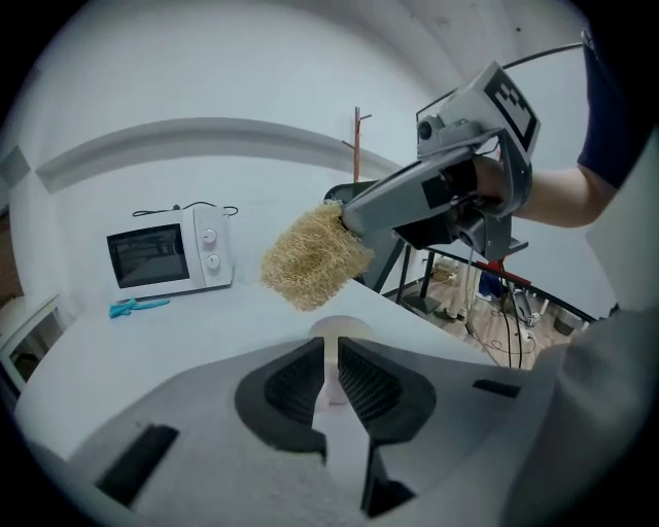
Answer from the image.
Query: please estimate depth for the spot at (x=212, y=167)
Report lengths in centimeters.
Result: It's 65.7 cm away.
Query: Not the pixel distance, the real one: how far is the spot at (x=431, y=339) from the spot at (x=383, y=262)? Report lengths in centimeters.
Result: Estimated: 35.1 cm.
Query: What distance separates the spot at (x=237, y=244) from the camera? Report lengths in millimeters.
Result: I'd say 838 mm.
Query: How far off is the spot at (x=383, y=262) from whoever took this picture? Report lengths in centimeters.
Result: The depth is 58.8 cm.
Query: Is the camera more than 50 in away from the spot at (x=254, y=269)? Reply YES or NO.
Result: NO
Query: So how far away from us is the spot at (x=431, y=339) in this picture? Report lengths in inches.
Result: Maybe 10.9 in.
